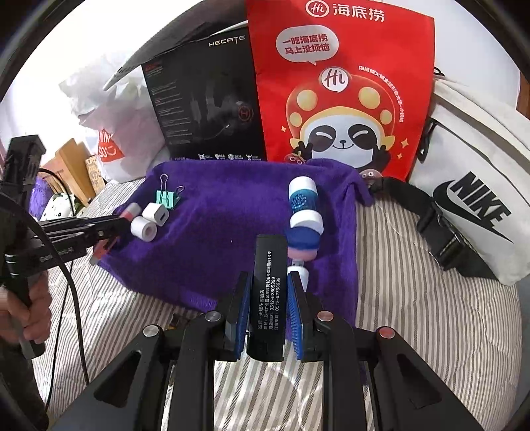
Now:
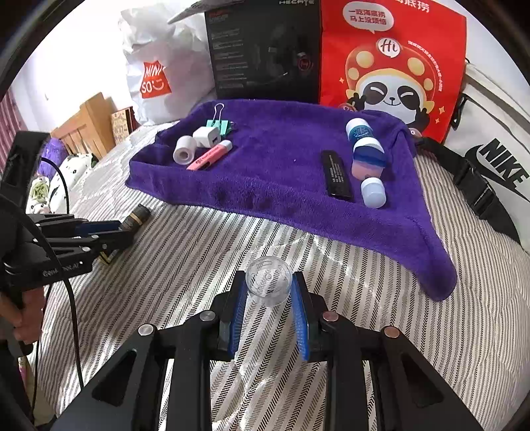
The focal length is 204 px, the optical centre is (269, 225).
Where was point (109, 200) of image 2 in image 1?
[86, 276]
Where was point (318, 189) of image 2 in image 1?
hidden
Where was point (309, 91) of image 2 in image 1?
[254, 141]
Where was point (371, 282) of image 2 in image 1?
[291, 372]
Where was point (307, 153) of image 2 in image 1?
[246, 229]
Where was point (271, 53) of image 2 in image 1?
[209, 105]
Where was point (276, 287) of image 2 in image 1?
hidden
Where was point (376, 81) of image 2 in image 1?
[322, 124]
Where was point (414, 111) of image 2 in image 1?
[371, 151]
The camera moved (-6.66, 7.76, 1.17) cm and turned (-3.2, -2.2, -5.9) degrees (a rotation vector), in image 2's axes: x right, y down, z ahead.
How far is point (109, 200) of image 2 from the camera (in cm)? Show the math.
Same point in image 1: (86, 276)
Lens distortion: too large to triangulate
Estimated depth ~ 23.1 cm
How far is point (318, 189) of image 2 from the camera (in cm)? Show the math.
Same point in image 1: hidden, so can't triangulate
Estimated depth ~ 19.7 cm
